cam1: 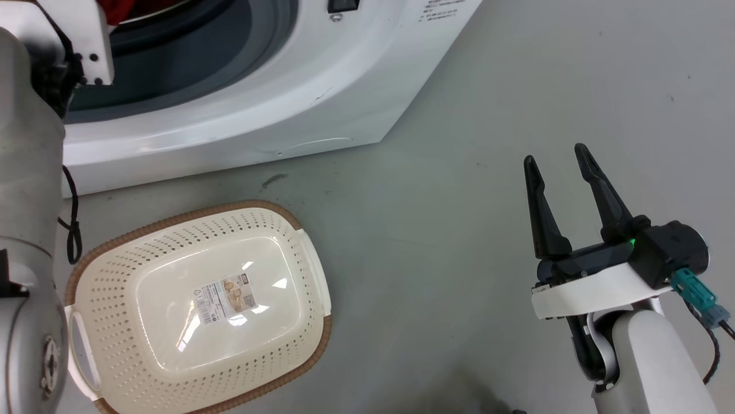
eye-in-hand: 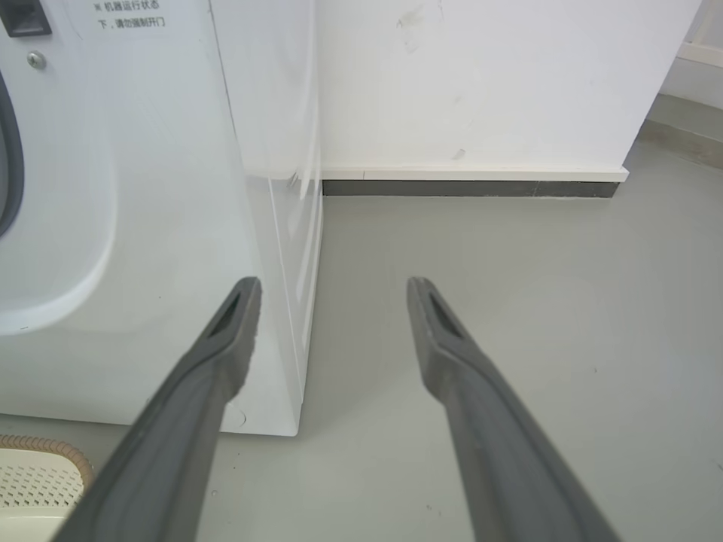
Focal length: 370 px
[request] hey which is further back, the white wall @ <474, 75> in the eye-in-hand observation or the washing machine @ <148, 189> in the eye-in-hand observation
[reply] The white wall.
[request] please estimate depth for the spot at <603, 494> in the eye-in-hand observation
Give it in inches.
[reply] Approximately 18.3in.
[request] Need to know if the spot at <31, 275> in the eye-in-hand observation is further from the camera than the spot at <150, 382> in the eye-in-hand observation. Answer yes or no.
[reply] No.
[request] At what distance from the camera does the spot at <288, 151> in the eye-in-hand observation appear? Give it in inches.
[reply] Approximately 13.8in.
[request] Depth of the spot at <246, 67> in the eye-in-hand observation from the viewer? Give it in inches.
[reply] Approximately 8.0in.
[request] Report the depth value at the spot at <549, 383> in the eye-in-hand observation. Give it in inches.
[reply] Approximately 22.4in.
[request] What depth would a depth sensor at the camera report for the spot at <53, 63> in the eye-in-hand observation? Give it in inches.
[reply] Approximately 6.8in.
